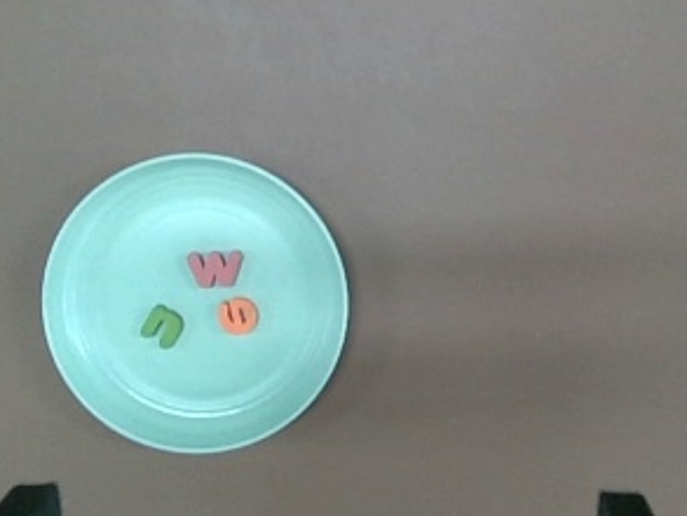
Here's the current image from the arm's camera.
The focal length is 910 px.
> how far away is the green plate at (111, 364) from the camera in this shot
63.0 cm.
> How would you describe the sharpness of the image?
Slightly soft and grainy
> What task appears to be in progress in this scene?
The gripper appears to be positioned to handle the small letter-shaped pieces or the dish that holds them.
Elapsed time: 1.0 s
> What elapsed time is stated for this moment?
The stated elapsed time is 1.0 s.
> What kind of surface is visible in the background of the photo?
The background is a plain, flat, greyish-brown surface.
